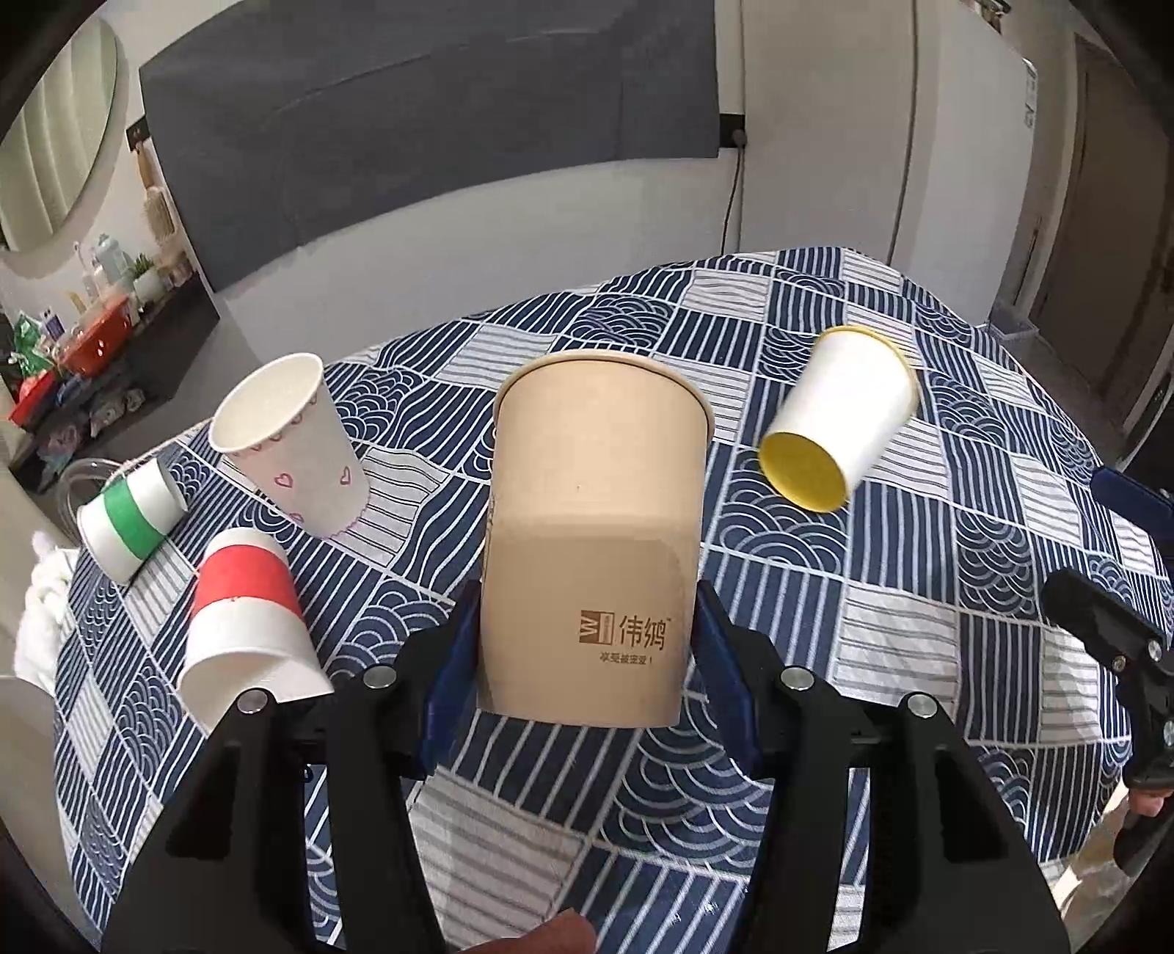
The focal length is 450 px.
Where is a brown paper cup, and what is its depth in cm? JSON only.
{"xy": [591, 529], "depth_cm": 9.9}
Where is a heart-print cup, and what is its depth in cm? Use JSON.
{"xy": [290, 441], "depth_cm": 17.7}
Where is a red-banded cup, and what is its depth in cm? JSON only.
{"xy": [246, 632], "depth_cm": 13.1}
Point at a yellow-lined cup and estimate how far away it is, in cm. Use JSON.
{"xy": [837, 426], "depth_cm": 18.8}
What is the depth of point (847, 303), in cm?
34.9
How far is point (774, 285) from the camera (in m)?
0.366
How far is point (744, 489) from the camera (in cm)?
23.5
